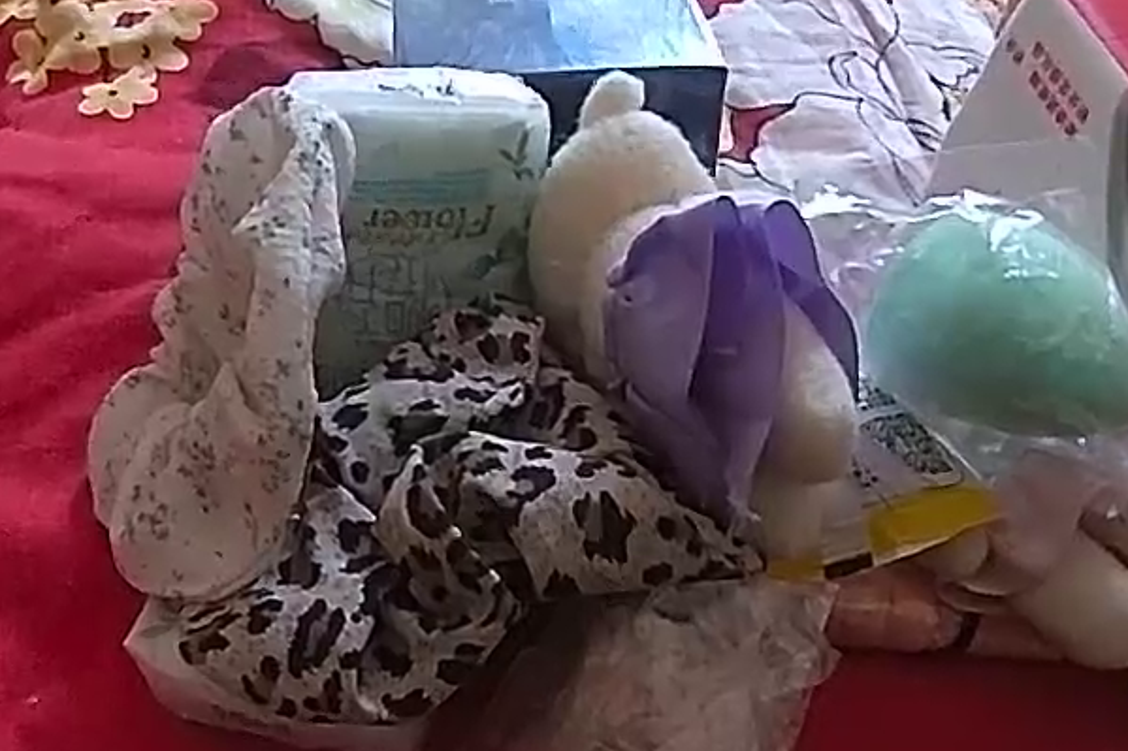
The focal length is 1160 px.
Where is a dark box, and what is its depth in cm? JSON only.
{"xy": [548, 12], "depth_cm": 25.9}
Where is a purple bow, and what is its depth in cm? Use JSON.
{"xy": [701, 313], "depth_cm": 17.5}
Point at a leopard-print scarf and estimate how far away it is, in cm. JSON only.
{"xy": [435, 537], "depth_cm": 17.9}
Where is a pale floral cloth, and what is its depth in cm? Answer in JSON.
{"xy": [232, 349], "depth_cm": 18.2}
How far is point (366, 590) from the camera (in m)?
0.180
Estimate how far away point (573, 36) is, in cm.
25.2
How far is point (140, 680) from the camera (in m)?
0.218
